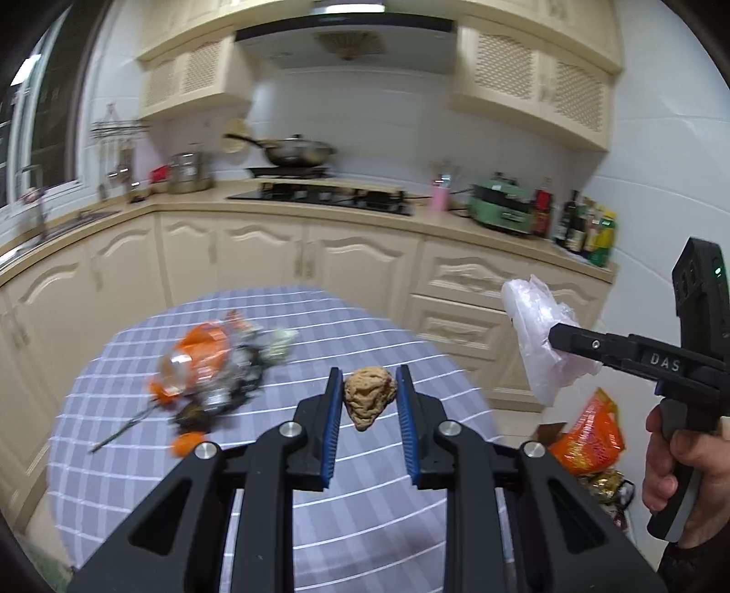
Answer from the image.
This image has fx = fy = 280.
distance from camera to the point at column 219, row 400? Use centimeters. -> 24.7
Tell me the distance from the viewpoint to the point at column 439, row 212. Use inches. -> 45.4
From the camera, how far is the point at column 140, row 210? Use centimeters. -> 91.7
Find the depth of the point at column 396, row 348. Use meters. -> 0.407
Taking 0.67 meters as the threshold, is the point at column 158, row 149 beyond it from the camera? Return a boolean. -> true
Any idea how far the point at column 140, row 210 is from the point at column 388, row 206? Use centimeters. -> 113.1
